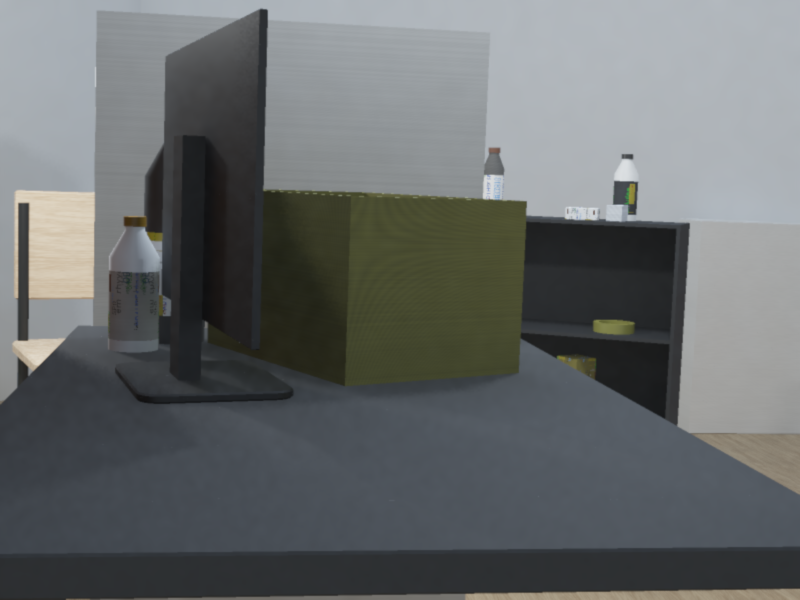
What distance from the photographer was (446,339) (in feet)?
4.74

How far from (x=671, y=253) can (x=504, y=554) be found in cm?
235.5

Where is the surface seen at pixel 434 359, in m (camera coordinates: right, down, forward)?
(0.042, 0.072, 1.439)

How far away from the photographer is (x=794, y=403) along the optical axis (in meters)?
4.52

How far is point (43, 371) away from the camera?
1396mm

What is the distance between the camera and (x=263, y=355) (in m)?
1.54

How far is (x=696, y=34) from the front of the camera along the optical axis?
181.16 inches

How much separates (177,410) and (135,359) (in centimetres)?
33.5

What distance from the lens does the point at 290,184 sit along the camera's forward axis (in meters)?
2.15

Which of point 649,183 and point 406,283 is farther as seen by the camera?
point 649,183

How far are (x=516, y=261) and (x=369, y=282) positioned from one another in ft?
0.72

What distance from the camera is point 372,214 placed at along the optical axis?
1368 millimetres

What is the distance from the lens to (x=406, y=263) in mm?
1401

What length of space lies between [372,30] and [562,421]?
3.736ft

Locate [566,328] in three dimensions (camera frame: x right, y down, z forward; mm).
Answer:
(419, 72, 2976)

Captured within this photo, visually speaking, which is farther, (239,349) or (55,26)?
(55,26)

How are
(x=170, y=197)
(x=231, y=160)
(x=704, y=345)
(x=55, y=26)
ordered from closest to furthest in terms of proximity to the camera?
1. (x=231, y=160)
2. (x=170, y=197)
3. (x=704, y=345)
4. (x=55, y=26)

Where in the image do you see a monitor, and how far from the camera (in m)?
(212,218), 1.267 m
